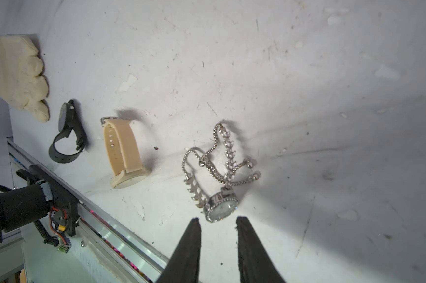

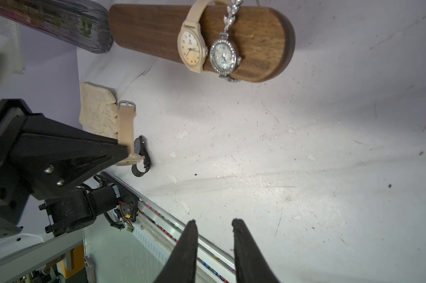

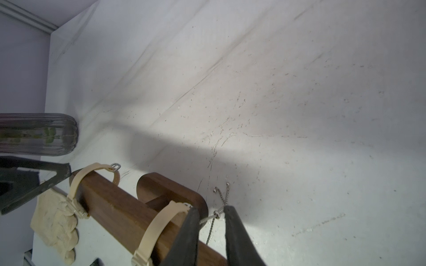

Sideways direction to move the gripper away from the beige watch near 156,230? Right.
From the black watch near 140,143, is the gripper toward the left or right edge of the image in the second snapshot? Right.
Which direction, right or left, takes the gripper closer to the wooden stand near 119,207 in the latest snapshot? Left.
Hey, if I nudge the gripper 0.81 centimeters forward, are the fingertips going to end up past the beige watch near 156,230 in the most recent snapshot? No.
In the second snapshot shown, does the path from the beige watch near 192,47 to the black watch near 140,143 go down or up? Down.
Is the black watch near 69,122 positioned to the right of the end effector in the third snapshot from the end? No.
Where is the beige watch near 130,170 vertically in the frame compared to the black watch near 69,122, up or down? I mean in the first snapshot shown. Down.
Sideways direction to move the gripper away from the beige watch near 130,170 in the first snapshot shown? Right.
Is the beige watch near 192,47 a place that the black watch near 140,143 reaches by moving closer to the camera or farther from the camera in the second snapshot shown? Closer.
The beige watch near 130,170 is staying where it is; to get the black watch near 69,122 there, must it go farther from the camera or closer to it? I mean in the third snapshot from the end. Closer.
